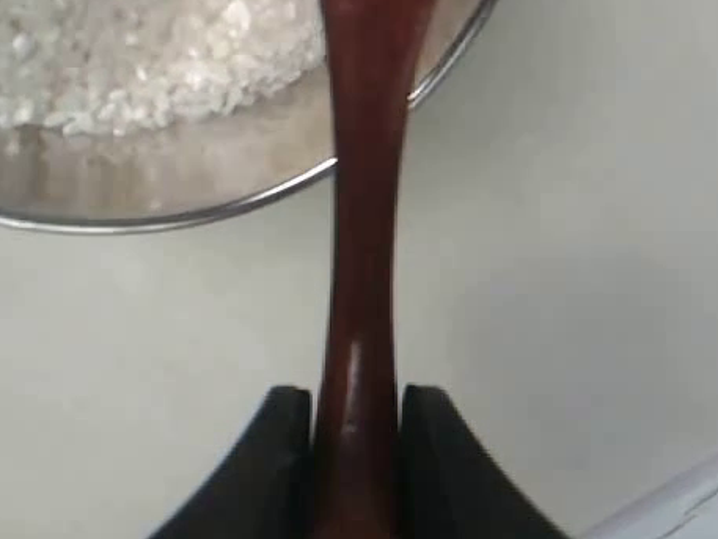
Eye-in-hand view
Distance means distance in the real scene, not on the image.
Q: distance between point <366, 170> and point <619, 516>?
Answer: Around 40.6 cm
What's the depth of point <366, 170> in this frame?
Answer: Around 9.3 cm
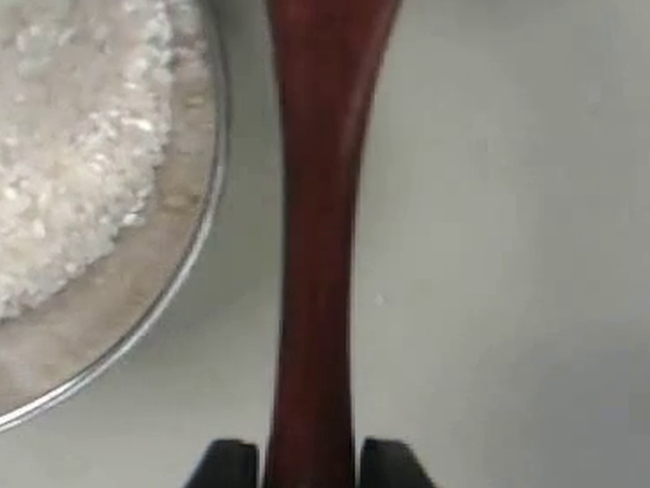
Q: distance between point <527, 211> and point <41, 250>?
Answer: Around 14.4 cm
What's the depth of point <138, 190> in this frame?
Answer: Around 17.6 cm
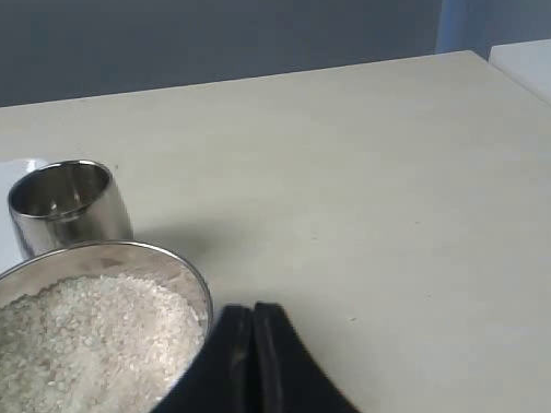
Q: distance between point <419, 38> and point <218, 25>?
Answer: Around 32.3 cm
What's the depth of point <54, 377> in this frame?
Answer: Around 27.2 cm
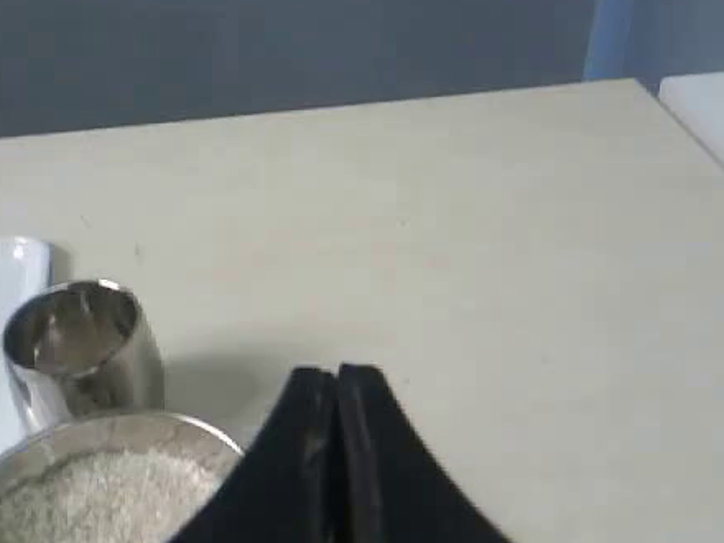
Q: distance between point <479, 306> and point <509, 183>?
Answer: Around 13.5 cm
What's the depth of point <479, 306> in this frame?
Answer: Around 50.2 cm
